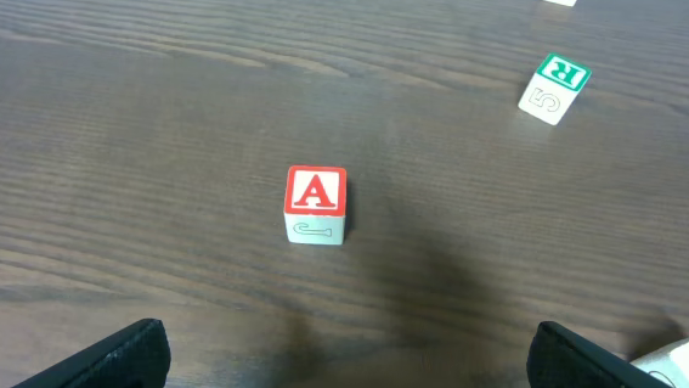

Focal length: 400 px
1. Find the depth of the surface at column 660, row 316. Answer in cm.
Roughly 20.1 centimeters
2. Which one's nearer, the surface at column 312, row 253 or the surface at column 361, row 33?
The surface at column 312, row 253
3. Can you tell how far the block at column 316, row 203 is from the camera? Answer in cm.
Roughly 19.4 centimeters
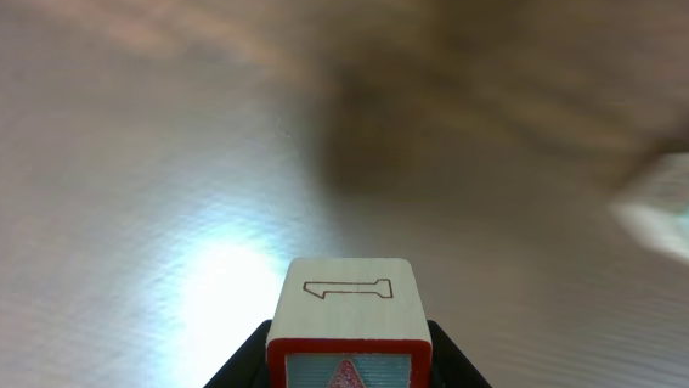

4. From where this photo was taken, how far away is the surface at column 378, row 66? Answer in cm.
Roughly 14.9 centimeters
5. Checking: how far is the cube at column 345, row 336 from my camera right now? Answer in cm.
Roughly 7.0 centimeters
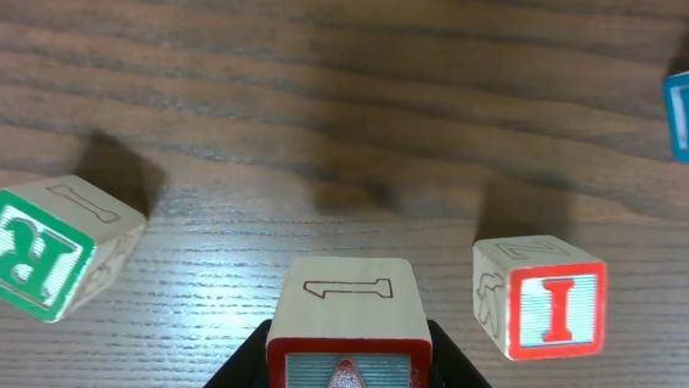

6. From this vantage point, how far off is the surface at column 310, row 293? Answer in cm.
Roughly 8.1 centimeters
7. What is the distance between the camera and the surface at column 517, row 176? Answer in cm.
Roughly 14.0 centimeters
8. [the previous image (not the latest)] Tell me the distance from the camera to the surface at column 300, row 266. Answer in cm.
Roughly 9.3 centimeters
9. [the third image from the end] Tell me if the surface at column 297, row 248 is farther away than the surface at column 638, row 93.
No
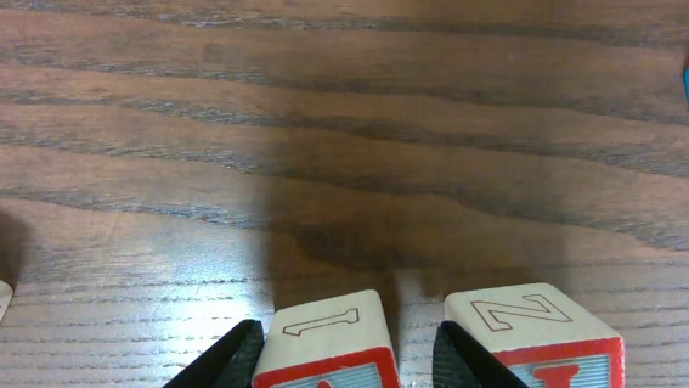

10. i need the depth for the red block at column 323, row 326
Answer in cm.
Roughly 9.1 centimeters
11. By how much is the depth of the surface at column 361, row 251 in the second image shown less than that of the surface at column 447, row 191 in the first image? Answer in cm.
7.8 centimeters
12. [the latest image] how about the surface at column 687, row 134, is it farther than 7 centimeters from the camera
Yes
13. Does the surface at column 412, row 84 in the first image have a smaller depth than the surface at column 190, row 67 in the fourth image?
No
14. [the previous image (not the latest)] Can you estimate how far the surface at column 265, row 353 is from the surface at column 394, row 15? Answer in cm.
Roughly 11.0 centimeters
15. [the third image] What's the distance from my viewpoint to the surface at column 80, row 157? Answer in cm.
Roughly 13.4 centimeters
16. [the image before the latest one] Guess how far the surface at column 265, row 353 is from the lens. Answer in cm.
Roughly 7.3 centimeters
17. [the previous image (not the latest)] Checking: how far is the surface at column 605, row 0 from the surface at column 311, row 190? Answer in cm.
Roughly 11.7 centimeters
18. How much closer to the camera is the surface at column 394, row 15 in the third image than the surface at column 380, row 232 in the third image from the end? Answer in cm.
3.0 centimeters
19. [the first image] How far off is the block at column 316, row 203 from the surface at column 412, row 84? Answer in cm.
Roughly 14.5 centimeters
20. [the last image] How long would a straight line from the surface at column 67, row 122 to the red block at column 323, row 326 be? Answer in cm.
Roughly 8.2 centimeters
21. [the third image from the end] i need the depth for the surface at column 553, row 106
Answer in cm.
Roughly 15.4 centimeters
